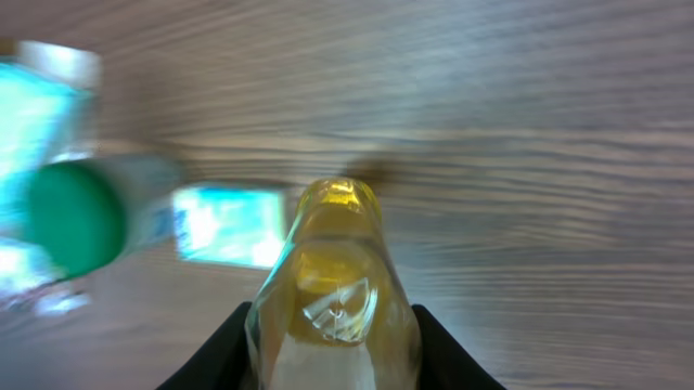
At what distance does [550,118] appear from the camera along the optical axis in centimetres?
19.6

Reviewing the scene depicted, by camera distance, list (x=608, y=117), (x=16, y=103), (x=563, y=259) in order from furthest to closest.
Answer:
(x=16, y=103) → (x=563, y=259) → (x=608, y=117)

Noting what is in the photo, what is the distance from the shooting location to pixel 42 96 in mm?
245

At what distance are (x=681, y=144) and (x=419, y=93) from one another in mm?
140

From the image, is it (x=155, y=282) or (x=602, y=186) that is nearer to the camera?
(x=602, y=186)

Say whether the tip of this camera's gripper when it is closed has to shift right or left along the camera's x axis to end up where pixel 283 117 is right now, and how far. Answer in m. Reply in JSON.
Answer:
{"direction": "left", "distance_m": 0.039}

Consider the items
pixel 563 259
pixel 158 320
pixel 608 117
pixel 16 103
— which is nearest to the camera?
pixel 608 117

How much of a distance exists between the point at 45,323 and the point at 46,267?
19.6 cm

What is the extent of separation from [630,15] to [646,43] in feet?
0.055

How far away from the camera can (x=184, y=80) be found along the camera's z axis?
9.52 inches

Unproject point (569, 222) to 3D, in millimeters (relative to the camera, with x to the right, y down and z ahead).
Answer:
(133, 17, 205)

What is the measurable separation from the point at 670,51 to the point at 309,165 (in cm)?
20.4

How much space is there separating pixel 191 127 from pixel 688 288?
324 millimetres

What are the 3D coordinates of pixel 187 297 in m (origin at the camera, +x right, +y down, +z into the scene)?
(-0.128, 0.085, 0.285)

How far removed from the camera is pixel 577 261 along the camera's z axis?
0.687 ft

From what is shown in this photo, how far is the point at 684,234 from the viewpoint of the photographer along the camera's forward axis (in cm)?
19.3

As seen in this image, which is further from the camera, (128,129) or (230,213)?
(128,129)

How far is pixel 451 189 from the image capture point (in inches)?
8.55

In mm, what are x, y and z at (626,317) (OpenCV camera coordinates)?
(170, 75, 210)

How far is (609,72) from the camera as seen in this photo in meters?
0.184

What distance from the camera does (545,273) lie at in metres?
0.215

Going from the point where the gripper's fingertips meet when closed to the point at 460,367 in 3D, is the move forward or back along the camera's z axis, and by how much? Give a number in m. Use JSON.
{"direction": "back", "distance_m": 0.032}

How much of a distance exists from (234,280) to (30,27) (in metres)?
0.243

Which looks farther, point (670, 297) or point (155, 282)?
point (155, 282)

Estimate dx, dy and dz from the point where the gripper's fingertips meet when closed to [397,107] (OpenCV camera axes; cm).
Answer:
(3.3, -8.7, 11.9)

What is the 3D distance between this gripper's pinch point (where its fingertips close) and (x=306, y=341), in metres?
0.016

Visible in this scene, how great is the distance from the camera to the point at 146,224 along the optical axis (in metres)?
0.219
